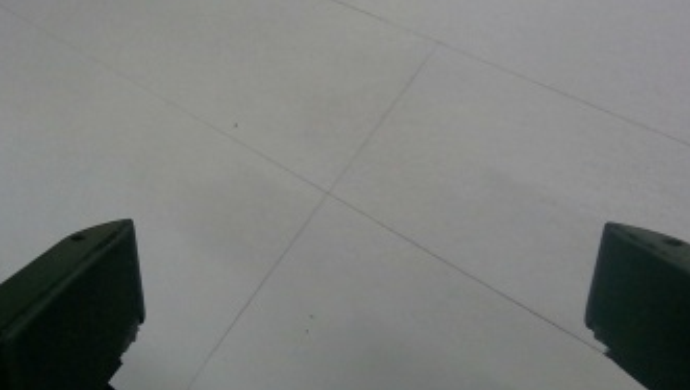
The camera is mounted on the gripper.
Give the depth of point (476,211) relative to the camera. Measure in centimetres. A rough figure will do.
~18 cm
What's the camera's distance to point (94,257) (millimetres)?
~72 mm
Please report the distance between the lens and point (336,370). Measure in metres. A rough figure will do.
~0.16 m
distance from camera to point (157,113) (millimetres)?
~215 mm
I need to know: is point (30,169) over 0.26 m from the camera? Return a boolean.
false
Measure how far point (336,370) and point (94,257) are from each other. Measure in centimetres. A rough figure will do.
~11 cm
